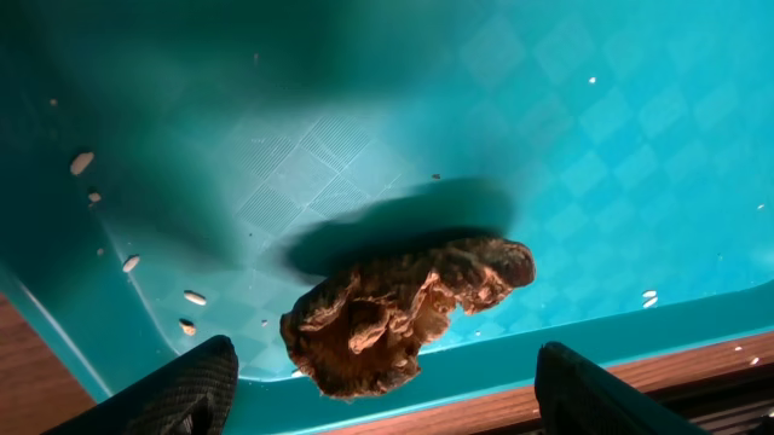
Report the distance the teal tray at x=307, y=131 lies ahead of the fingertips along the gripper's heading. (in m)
0.017 metres forward.
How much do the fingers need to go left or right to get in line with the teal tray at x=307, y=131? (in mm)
Maybe 17 millimetres to the left.
